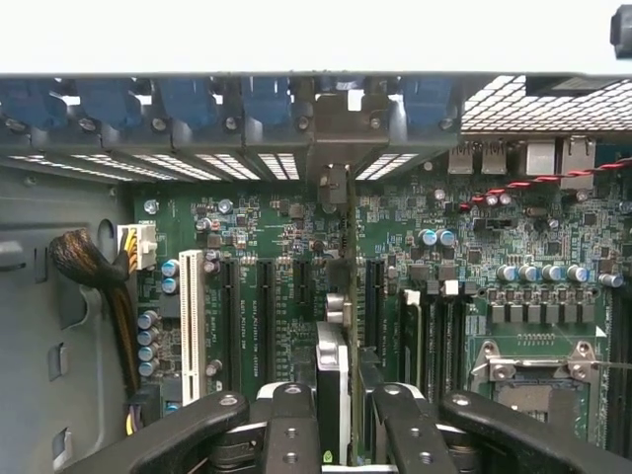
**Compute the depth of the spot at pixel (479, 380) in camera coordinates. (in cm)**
approximately 22.3 cm

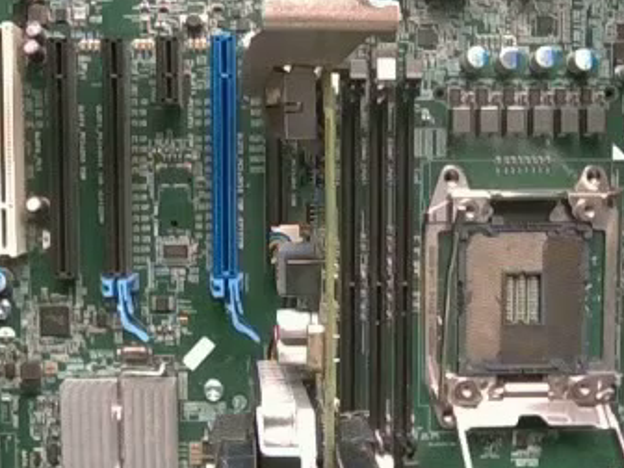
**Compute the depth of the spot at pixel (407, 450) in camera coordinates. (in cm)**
approximately 28.3 cm

